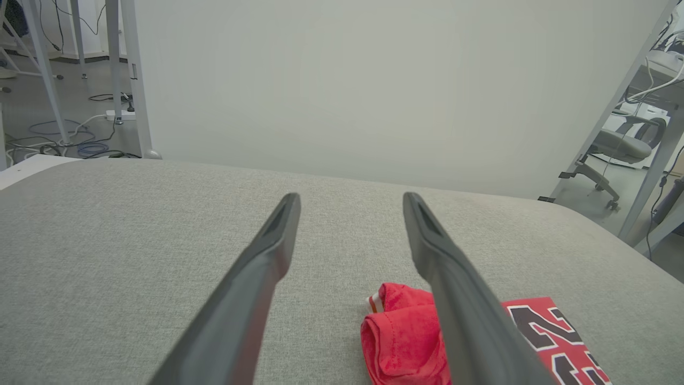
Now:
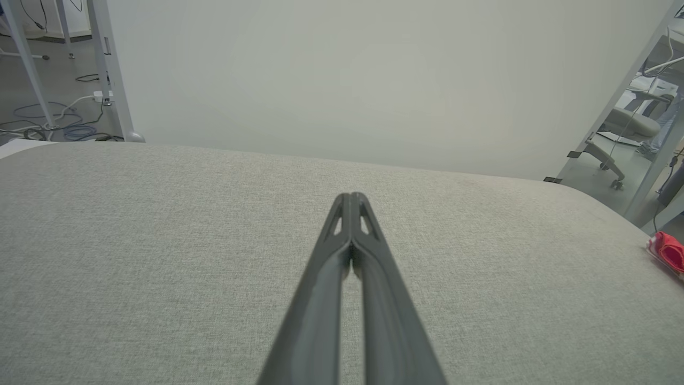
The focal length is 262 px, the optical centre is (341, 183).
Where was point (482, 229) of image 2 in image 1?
[478, 241]
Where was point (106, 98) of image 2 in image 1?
[118, 117]
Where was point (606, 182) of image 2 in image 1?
[602, 203]
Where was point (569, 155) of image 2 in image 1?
[561, 175]
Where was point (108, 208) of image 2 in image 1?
[146, 217]
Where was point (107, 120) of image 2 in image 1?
[118, 137]
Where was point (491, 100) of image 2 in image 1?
[485, 125]
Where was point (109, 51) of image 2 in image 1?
[135, 76]
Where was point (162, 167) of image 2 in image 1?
[189, 182]
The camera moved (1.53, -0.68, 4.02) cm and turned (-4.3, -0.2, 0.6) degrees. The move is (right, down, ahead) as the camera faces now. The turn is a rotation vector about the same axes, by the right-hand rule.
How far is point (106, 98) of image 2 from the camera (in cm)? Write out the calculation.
Match in image 1: (118, 117)
Lens distortion: too large to triangulate
Depth by eye ~ 125.7 cm
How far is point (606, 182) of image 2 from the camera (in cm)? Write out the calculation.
Match in image 1: (602, 203)
Lens distortion: too large to triangulate
Depth by eye ~ 181.0 cm
